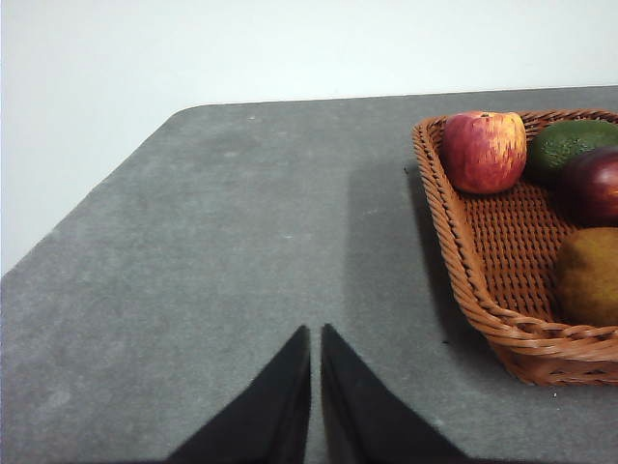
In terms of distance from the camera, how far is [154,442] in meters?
0.227

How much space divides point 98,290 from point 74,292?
0.019m

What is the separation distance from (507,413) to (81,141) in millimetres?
787

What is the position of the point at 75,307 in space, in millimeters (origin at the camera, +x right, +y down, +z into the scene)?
(-174, 55, 320)

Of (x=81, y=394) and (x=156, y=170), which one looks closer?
(x=81, y=394)

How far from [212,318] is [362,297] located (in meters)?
0.104

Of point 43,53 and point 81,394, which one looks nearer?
point 81,394

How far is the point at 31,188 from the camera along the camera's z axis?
814mm

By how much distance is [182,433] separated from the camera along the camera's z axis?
0.756 feet

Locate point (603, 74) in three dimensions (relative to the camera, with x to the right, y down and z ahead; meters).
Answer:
(0.436, -0.239, 0.666)

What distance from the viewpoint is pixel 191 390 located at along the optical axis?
25.3cm

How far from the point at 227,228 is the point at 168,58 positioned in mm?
427

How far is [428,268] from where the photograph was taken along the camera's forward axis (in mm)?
330

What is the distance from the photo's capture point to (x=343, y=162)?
50.1cm

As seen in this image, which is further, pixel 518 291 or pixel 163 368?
pixel 518 291

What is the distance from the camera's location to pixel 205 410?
0.241 m

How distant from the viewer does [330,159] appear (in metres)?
0.509
